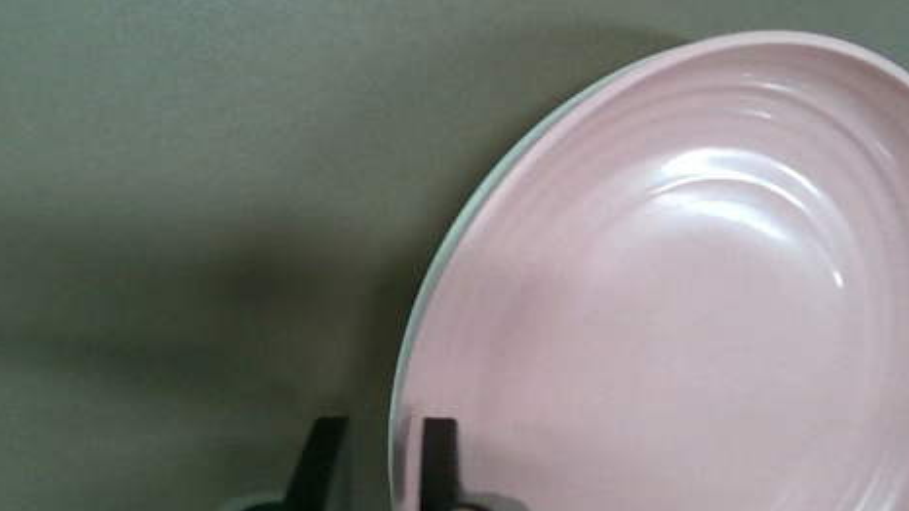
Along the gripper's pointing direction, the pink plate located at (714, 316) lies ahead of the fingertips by 2.3 inches.
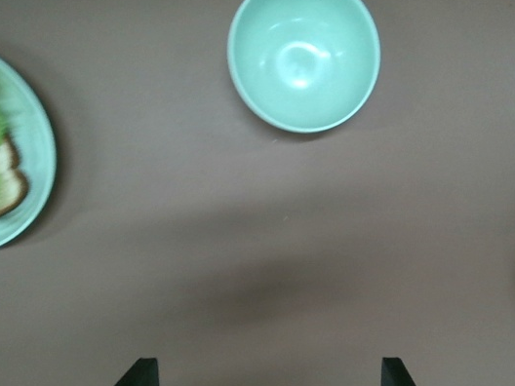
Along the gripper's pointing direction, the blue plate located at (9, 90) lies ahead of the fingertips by 7.7 inches.
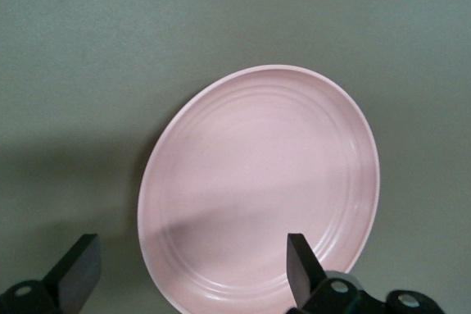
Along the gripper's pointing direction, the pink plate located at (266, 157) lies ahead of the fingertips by 3.5 inches.
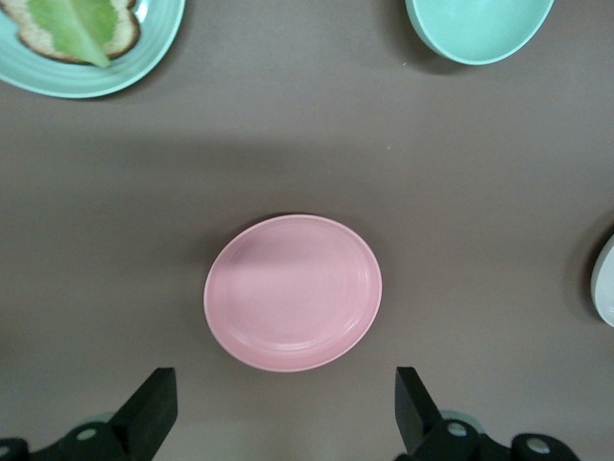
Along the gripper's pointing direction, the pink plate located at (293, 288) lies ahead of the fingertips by 10.5 inches.
